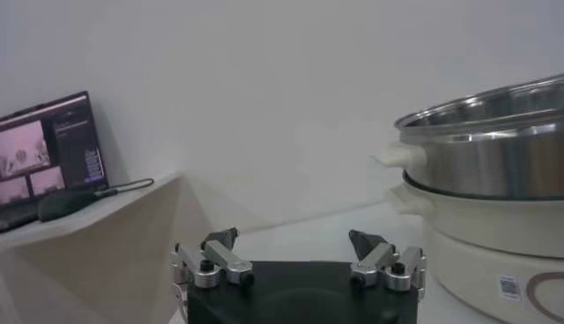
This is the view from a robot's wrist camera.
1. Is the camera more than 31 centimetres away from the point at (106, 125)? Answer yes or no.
Yes.
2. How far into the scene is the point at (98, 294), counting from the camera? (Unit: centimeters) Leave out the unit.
86.2
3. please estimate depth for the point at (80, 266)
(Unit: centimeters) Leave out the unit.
85.3
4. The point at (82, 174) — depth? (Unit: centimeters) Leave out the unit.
73.8
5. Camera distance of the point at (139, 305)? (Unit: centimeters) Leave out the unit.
85.2
